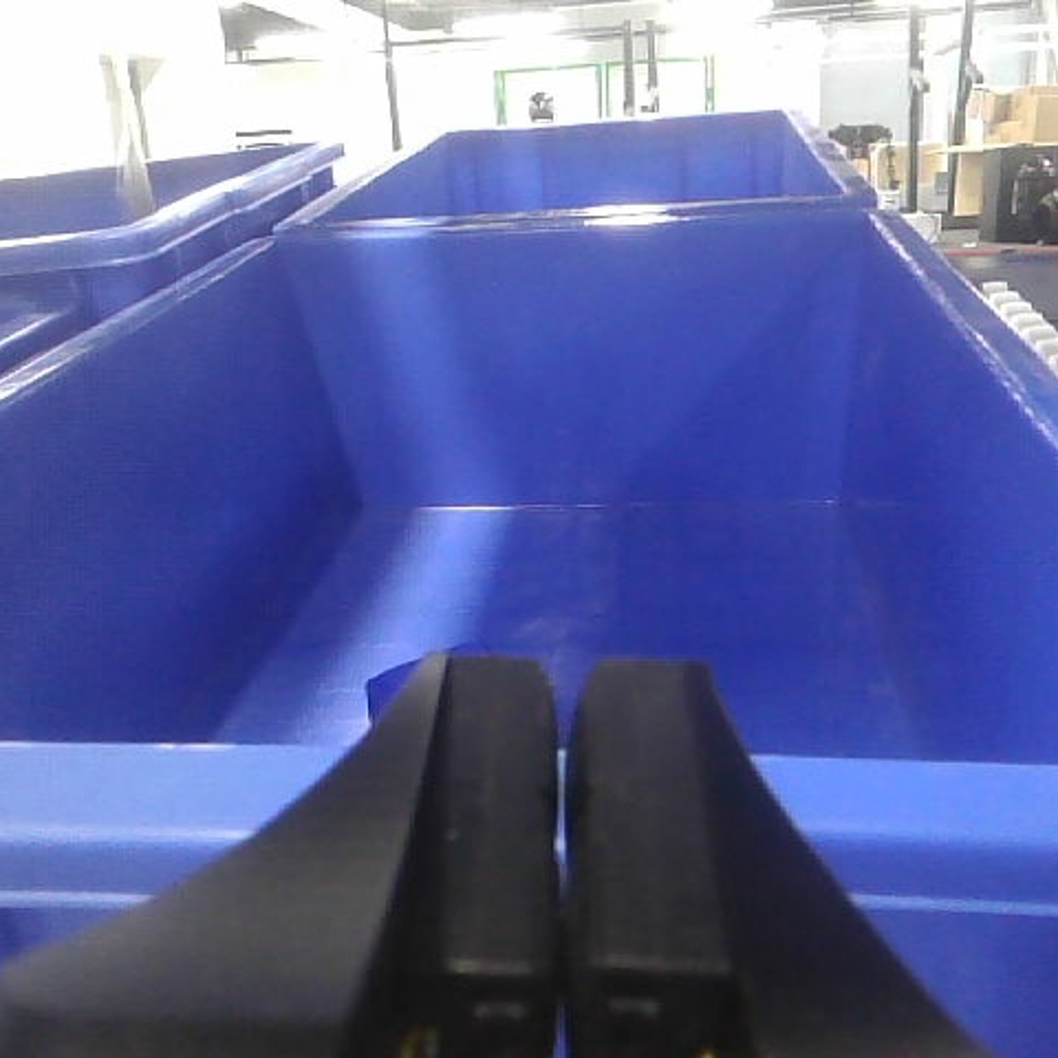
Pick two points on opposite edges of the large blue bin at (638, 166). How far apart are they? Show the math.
Physical size ≈ 31.8 cm
Opposite edges: (363, 177), (843, 158)
Size in the image = √((843 - 363)² + (177 - 158)²) = 480 px
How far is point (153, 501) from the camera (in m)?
0.454
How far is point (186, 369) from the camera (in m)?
0.492
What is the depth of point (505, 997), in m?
0.076
